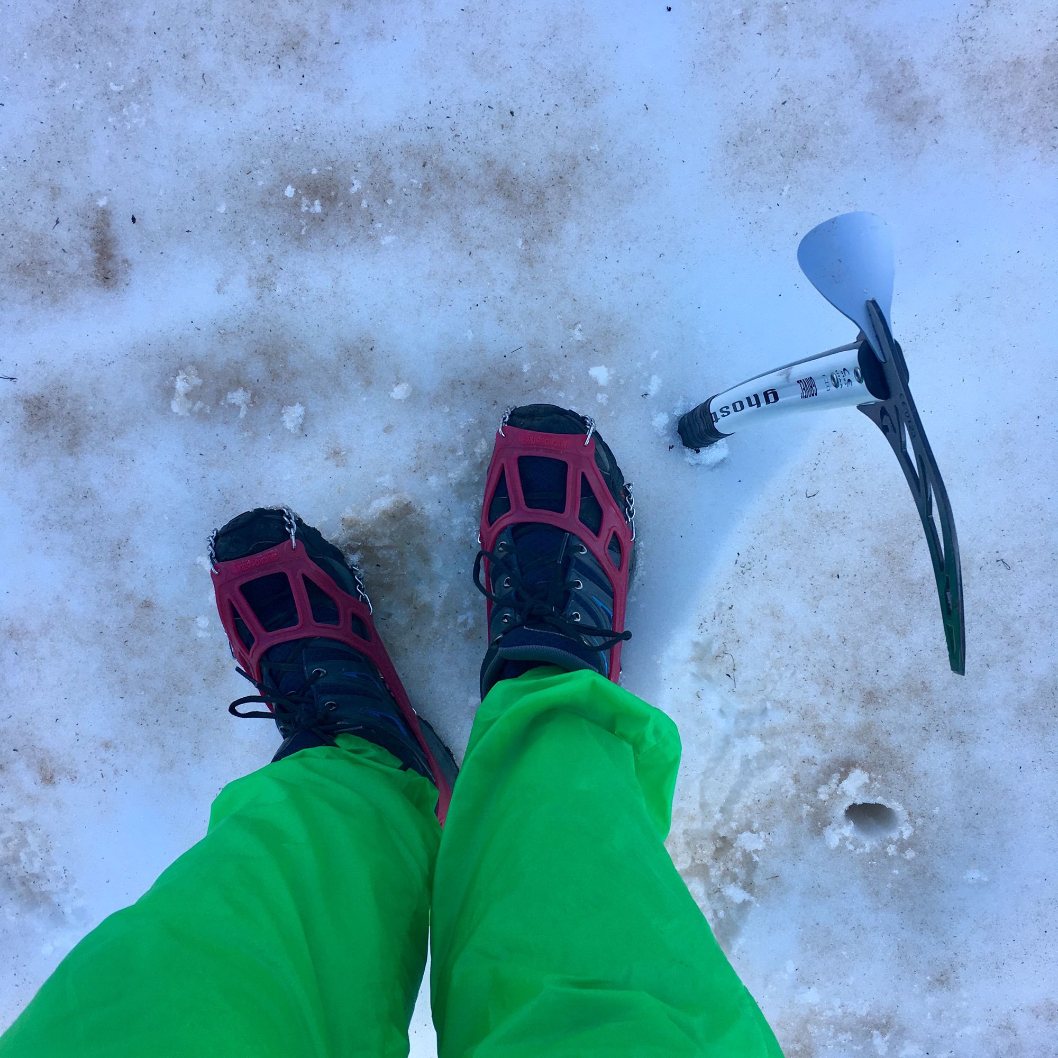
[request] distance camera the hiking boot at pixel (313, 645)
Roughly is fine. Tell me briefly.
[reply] That's 25 inches.
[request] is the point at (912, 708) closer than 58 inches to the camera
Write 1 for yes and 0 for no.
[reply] 1
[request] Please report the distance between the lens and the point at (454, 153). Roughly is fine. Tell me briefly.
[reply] The camera is 25 inches from the point at (454, 153).
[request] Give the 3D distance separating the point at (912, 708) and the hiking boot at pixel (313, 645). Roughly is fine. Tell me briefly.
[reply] ~18 inches
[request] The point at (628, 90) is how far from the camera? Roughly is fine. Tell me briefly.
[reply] Approximately 25 inches.
